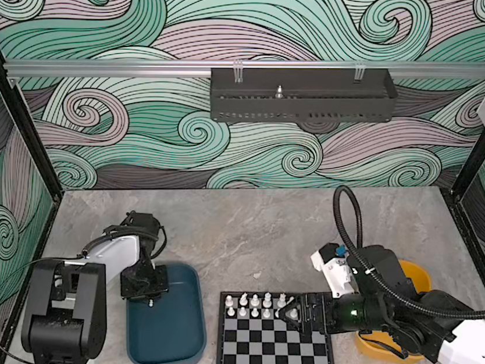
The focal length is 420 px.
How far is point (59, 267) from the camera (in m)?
0.583
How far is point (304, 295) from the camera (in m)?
0.670
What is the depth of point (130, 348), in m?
0.857
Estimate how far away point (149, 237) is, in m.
0.783
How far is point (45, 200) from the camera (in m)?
1.234
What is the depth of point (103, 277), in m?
0.572
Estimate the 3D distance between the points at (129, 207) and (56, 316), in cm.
68.2
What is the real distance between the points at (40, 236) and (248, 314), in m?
0.650
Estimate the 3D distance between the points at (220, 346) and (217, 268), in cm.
22.4
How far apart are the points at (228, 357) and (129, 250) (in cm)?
33.6
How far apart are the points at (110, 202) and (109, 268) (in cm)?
62.3
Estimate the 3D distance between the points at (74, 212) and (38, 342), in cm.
70.8
